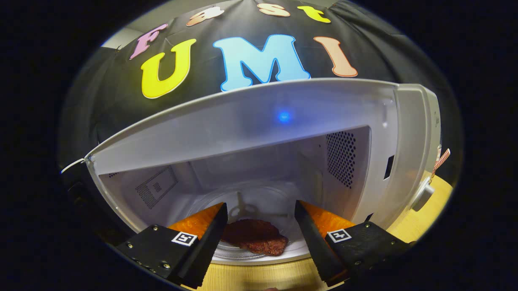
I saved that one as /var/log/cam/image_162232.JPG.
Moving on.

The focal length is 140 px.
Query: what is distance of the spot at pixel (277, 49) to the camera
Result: About 42.6 centimeters.
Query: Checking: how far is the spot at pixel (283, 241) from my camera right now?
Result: I'd estimate 13.7 centimeters.
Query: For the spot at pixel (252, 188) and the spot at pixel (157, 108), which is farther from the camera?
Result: The spot at pixel (157, 108) is the farther one.
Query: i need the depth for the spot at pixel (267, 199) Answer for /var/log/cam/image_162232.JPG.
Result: 25.2 centimeters, roughly.
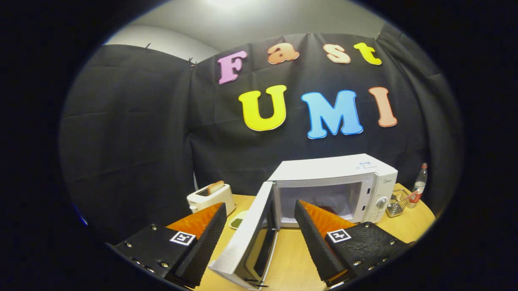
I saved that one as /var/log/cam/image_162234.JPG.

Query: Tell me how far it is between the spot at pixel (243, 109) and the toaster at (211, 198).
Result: Somewhere around 63.8 centimeters.
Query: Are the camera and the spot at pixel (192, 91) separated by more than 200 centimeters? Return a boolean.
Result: false
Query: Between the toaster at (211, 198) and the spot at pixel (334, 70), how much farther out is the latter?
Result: by 18.0 centimeters
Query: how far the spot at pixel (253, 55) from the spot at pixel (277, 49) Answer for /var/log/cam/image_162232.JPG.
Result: 10.6 centimeters or so.
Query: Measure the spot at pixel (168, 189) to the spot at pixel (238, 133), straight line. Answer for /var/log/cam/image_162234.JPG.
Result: Just about 64.6 centimeters.
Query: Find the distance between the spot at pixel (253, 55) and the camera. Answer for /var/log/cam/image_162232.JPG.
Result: It's about 42.9 centimeters away.
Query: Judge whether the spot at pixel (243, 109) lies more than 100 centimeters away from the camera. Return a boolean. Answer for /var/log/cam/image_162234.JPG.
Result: false
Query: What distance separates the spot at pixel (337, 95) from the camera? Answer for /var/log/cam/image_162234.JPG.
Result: 67.3 centimeters from the camera.
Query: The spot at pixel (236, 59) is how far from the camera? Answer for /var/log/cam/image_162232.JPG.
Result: About 43.0 centimeters from the camera.
